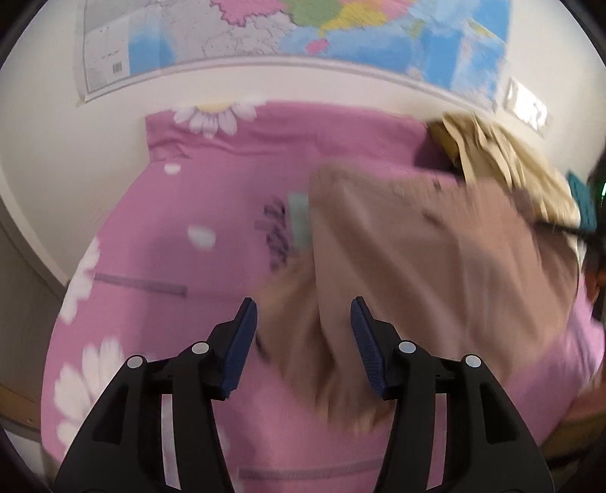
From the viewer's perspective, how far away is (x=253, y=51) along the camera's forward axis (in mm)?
264

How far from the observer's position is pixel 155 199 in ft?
0.829

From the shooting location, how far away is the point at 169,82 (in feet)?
0.904

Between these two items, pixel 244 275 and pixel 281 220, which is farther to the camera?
pixel 281 220

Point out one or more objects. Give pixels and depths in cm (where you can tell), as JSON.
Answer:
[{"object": "dusty-pink garment", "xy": [436, 257]}, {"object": "pink daisy-print sheet", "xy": [227, 159], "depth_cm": 32.7}, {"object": "map", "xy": [341, 30]}, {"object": "quilt", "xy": [503, 151]}]

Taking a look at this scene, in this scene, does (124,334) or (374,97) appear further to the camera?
(374,97)

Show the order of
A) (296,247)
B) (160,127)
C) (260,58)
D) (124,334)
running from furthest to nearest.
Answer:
(160,127) → (260,58) → (296,247) → (124,334)

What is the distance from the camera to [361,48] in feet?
0.875

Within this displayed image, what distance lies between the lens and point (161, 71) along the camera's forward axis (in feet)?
0.839

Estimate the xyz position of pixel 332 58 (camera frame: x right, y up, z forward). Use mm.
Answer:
(44, 299, 284)

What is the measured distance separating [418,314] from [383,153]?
0.357m

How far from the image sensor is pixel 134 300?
166mm

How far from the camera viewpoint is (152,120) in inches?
12.58

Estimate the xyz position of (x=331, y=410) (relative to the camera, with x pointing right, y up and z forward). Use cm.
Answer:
(1.8, -11.0, 12.6)

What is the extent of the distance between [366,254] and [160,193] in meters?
0.265

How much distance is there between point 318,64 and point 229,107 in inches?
6.56

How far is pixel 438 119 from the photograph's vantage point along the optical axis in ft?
1.189

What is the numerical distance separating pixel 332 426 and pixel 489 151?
447 mm
